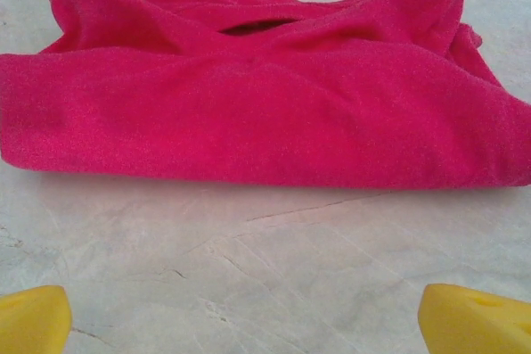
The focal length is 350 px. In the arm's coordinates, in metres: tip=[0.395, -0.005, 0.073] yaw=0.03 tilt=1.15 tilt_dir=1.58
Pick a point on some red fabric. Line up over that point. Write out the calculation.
Red fabric: pixel (169, 79)
Where the gripper would land: (238, 352)
Error right in the picture: about -0.033 m
Error up in the picture: about 0.102 m
Picture right, in the arm's axes = (cos(yaw), sin(yaw)) = (cos(0.03), sin(0.03)) = (1.000, 0.030)
Picture up, in the arm's axes = (-sin(yaw), cos(yaw)) = (-0.030, 1.000)
Move = error right * picture right + error up * picture up = -0.033 * (1.000, 0.030) + 0.102 * (-0.030, 1.000) = (-0.036, 0.101) m
New position = tip + move = (0.395, -0.005) + (-0.036, 0.101) = (0.359, 0.096) m
Distance to move = sqrt((-0.036)^2 + 0.101^2) = 0.107 m
Lined up to begin with (within 0.02 m)? 0.107 >= 0.02, so no
